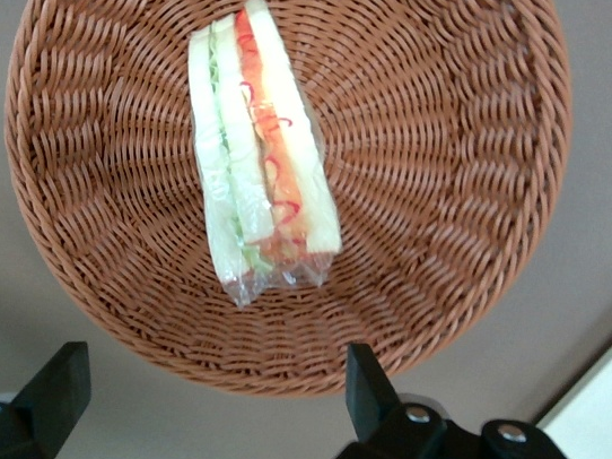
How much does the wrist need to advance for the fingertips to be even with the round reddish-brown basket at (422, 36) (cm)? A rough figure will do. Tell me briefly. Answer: The round reddish-brown basket at (422, 36): 11 centimeters.
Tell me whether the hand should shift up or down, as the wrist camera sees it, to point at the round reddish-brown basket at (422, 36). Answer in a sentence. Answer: The answer is up.
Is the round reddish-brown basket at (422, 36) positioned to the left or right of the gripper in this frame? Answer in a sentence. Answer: I'm going with right.
